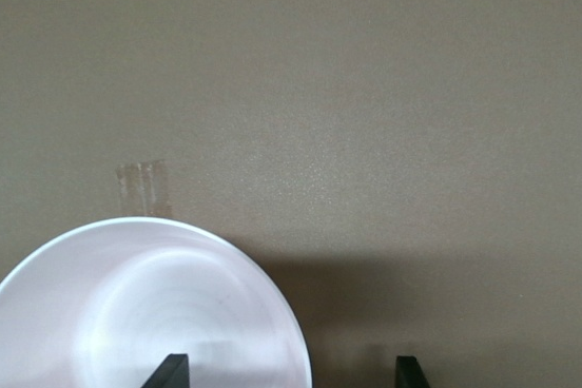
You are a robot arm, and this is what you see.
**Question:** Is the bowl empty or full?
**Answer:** It looks empty

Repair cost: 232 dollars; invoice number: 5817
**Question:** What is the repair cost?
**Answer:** The repair cost is 232 dollars.

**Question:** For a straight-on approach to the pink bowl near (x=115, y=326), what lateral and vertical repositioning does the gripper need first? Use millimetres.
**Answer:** 80 to the left and 11 up

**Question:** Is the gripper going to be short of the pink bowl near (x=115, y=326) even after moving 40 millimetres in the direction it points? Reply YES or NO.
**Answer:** NO

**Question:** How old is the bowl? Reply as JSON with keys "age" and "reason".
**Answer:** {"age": null, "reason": "The photo can't show how old the bowl is."}

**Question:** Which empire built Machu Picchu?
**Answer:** The Inca Empire

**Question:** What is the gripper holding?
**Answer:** The gripper doesn't appear to be holding anything.

